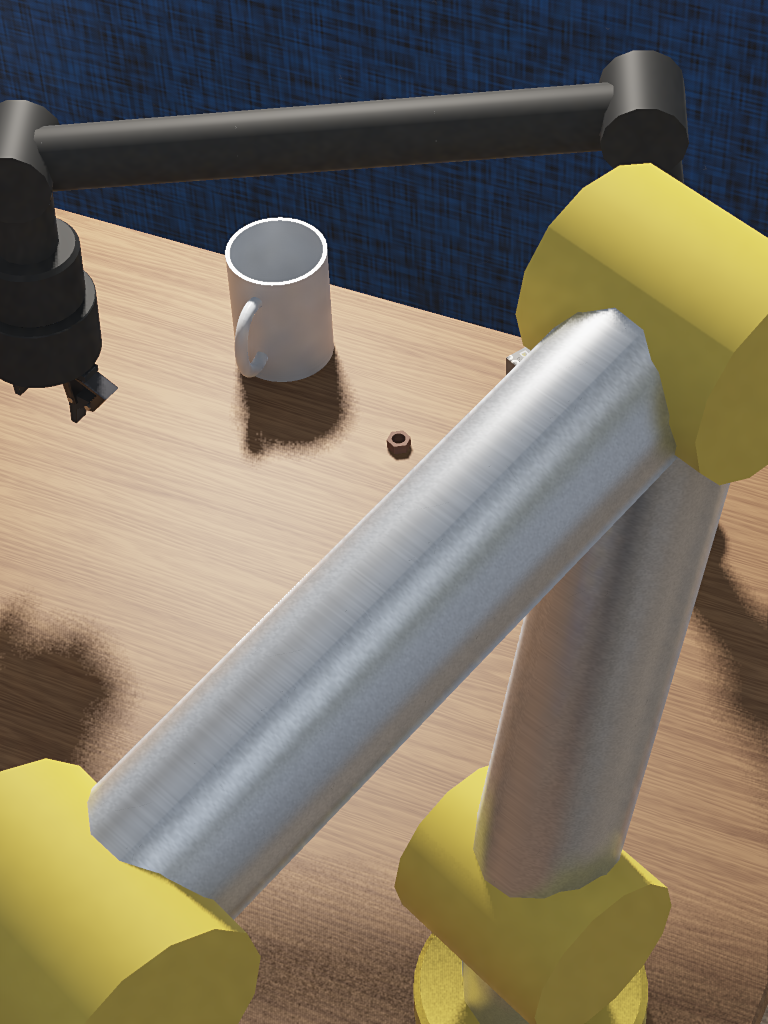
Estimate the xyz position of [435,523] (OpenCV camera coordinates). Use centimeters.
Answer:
(2.3, 0.5, 105.7)

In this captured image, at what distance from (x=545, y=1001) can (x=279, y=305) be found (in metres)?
0.669

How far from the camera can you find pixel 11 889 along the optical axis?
986mm

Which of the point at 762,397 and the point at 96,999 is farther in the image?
the point at 762,397

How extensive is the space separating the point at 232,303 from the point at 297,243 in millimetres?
72

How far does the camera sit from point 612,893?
1325 mm

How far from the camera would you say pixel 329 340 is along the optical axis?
1.876 meters

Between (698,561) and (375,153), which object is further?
(375,153)

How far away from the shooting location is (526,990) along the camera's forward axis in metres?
1.331

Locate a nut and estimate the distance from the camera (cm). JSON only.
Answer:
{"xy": [400, 446], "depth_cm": 181.0}

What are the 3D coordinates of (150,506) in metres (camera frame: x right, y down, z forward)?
(-0.175, -0.004, 1.788)

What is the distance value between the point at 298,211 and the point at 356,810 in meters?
0.943

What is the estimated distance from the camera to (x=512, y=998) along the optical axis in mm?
1346

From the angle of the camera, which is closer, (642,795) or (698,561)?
(698,561)

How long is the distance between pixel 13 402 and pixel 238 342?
0.197 metres

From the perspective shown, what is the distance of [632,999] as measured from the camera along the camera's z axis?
4.753 feet

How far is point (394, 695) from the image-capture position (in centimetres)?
104.0

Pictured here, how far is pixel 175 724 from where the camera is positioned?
1.034 metres
